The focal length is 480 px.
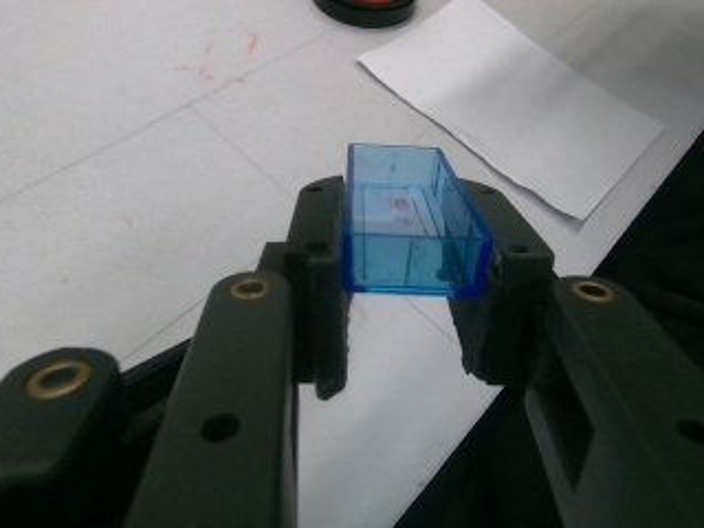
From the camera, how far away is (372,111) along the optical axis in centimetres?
25.2

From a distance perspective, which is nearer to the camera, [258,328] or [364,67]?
[258,328]

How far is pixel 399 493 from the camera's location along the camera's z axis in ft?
0.520

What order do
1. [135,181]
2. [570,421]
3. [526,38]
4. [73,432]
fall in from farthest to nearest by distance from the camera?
1. [526,38]
2. [135,181]
3. [570,421]
4. [73,432]

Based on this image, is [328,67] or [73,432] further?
[328,67]

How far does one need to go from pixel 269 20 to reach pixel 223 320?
262 millimetres

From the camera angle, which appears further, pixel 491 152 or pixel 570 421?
pixel 491 152

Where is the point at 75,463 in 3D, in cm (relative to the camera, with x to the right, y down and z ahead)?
(-3.0, 2.1, 5.1)

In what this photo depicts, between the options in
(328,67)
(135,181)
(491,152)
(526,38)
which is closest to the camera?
(135,181)

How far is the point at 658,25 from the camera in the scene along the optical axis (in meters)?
0.327

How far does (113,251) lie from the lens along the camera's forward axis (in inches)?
7.57

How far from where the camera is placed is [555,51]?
0.296 m

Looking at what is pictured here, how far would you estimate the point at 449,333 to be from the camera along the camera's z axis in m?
0.191

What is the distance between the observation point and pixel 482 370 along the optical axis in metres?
0.094

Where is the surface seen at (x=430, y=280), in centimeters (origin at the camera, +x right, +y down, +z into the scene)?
(1.5, 0.3, 9.2)

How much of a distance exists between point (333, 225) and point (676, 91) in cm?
30.2

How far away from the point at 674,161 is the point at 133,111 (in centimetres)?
28.7

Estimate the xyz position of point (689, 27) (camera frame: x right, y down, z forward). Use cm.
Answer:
(24.0, -16.8, 33.0)

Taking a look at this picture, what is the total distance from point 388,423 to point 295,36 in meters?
0.223

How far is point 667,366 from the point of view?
62 mm

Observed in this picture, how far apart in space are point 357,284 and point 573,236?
6.62 inches

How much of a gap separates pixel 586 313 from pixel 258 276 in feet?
0.178

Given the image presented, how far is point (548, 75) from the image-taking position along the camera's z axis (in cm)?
28.2
